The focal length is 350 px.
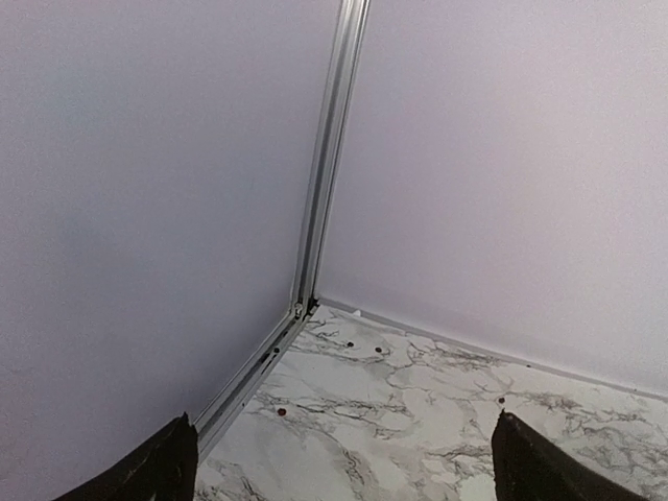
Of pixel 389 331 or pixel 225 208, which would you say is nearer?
pixel 225 208

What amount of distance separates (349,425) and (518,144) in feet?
1.37

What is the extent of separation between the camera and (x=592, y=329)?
47.1cm

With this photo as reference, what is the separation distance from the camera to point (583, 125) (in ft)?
1.26

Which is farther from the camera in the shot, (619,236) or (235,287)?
(619,236)

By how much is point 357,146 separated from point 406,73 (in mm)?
129

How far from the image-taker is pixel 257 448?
303 millimetres

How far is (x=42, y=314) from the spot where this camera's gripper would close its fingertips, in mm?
171

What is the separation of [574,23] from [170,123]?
51.2 centimetres

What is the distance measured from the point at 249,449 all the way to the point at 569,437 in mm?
393

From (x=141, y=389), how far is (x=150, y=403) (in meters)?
0.02

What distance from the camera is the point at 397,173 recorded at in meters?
0.49

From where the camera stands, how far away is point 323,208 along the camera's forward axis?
0.53 metres

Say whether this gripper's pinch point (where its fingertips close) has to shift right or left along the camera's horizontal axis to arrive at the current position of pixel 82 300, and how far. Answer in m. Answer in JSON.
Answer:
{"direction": "left", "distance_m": 0.155}

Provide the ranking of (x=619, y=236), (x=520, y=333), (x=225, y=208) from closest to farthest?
(x=225, y=208)
(x=619, y=236)
(x=520, y=333)

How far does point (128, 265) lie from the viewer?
206 millimetres

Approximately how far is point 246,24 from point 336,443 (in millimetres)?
398

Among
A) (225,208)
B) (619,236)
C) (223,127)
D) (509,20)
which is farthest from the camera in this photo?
(619,236)

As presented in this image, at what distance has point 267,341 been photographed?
0.47 meters

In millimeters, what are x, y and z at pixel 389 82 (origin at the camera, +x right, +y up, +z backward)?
(69, 245, -452)

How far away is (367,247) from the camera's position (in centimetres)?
54.8

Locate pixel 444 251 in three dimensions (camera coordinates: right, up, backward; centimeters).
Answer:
(15.5, 1.0, -51.1)

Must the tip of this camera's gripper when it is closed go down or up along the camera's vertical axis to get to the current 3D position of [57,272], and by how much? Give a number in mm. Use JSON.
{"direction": "up", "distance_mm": 45}

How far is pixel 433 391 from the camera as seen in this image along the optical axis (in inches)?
16.33

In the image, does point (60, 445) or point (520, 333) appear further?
point (520, 333)

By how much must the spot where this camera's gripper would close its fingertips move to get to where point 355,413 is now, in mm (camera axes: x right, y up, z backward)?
(16, -121, -273)

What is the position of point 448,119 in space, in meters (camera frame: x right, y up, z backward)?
(0.148, 0.190, -0.445)
